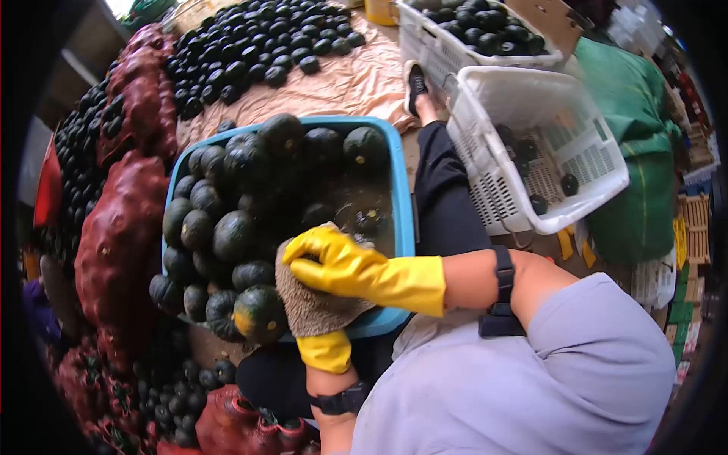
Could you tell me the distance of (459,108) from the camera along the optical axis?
0.540 metres

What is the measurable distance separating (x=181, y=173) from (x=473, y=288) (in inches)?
26.84

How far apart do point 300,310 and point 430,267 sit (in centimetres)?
20.2

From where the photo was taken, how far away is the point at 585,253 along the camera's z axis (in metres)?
0.729

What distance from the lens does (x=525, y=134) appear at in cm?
81.4

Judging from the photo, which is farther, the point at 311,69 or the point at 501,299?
the point at 311,69

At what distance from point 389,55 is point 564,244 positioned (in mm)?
1133

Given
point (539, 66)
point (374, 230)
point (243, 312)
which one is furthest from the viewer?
point (539, 66)

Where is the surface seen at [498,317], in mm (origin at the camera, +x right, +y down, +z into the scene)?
(168, 125, 259)

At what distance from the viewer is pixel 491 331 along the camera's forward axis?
9.98 inches

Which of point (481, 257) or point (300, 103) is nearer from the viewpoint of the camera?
point (481, 257)

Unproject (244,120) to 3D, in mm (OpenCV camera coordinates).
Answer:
(-541, -439, 812)

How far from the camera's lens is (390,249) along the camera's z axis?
0.517 metres

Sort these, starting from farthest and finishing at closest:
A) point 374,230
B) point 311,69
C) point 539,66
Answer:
point 311,69 → point 539,66 → point 374,230

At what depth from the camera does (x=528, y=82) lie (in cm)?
56.2

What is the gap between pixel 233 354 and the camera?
625mm

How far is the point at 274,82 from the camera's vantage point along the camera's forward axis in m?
0.831

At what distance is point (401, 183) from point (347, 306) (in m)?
0.252

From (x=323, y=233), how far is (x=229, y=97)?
0.970 metres

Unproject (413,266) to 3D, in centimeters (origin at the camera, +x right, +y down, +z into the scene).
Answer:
(5.4, 5.5, 29.5)

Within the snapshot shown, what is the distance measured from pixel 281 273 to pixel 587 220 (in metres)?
1.213

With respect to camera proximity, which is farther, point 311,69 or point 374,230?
point 311,69

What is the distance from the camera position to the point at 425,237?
0.539 metres
